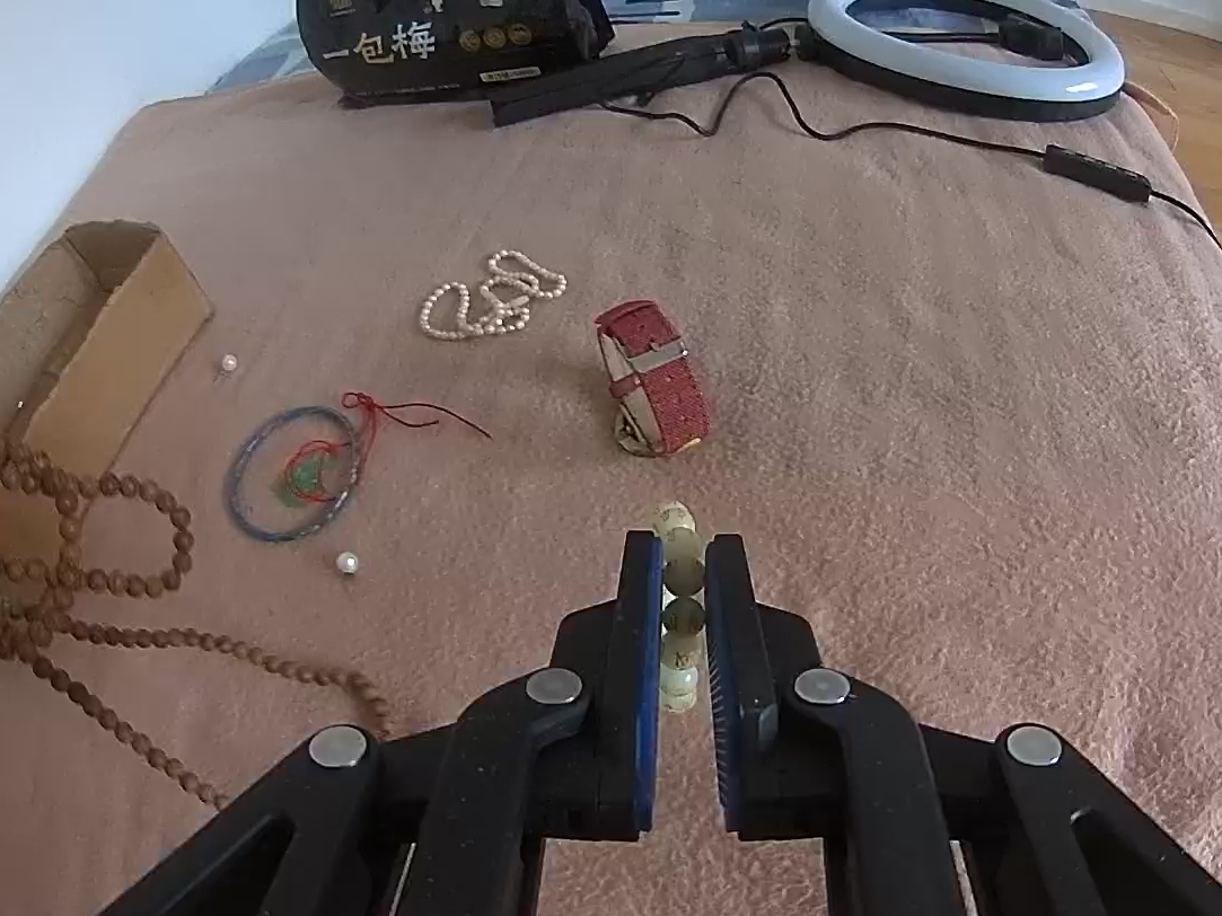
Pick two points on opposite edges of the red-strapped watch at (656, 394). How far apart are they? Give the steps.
Physical size ≈ 5.4 cm
Endpoints: (639, 300), (667, 453)
Size in the image = √((667 − 639)² + (453 − 300)²) = 156 px
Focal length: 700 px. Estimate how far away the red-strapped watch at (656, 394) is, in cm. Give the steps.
Depth = focal length × physical size ÷ size in the image = 700 × 5.4 ÷ 156 = 24.2 cm
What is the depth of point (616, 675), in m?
0.08
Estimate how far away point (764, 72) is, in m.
0.44
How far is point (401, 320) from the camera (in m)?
0.33
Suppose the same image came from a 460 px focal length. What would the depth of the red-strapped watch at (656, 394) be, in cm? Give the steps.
Depth = focal length × physical size ÷ size in the image = 460 × 5.4 ÷ 156 = 15.9 cm
